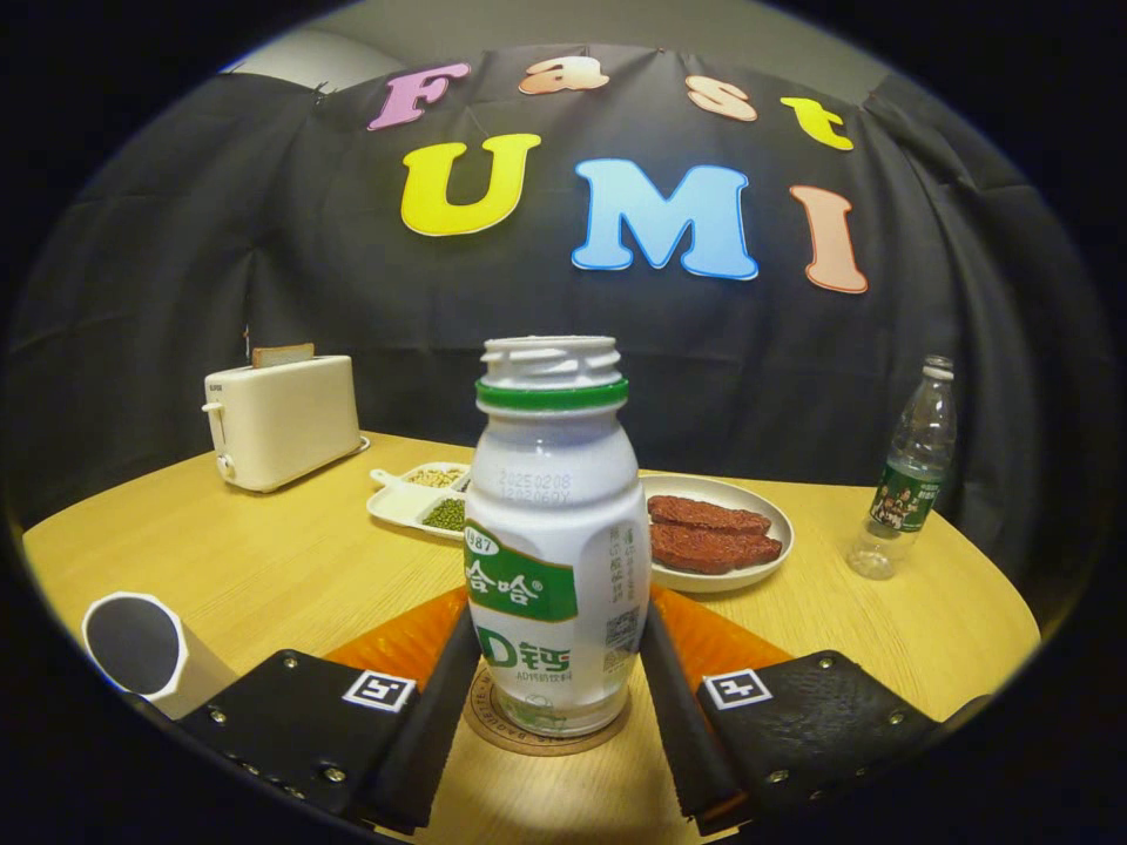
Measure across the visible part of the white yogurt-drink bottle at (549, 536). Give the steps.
Actual span ~ 4.7 cm
Opposite edges: (465, 540), (648, 533)
Span in pixels = sqrt((648 - 465)**2 + (540 - 533)**2) = 183 px
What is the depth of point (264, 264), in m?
0.868
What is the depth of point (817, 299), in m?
0.607
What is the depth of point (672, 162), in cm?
58.9
